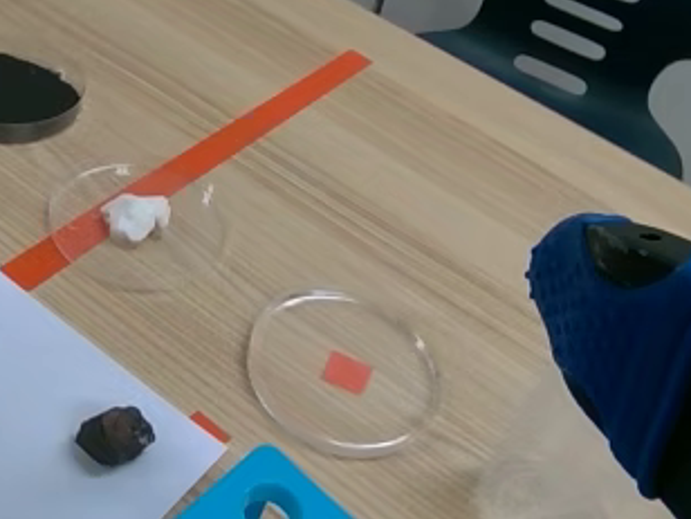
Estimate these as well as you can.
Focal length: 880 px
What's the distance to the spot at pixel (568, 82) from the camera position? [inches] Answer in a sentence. From the viewpoint of this photo, the spot at pixel (568, 82) is 52.5 in away.
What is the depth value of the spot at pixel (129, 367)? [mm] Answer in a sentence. The spot at pixel (129, 367) is at a depth of 385 mm.
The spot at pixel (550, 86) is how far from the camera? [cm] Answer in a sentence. Along the camera's viewing axis, the spot at pixel (550, 86) is 130.7 cm out.
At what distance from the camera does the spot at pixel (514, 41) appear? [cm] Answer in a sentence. In this image, the depth of the spot at pixel (514, 41) is roughly 131.1 cm.
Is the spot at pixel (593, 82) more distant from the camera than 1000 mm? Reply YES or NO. YES
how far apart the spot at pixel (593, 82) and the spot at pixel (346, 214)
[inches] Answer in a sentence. The distance from the spot at pixel (593, 82) to the spot at pixel (346, 214) is 36.0 in.
